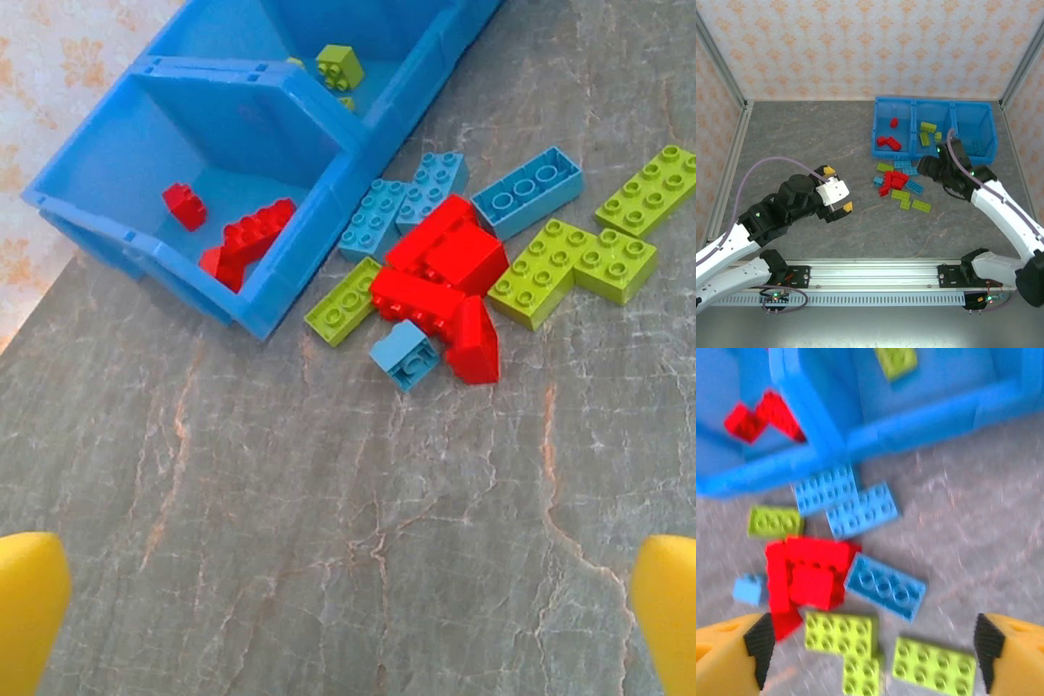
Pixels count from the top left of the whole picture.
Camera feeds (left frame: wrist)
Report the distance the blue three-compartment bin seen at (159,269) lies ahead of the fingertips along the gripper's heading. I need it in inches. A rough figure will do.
Still 11 inches.

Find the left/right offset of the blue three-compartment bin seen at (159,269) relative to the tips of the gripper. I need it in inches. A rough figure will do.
Roughly 5 inches to the left for the blue three-compartment bin seen at (159,269).

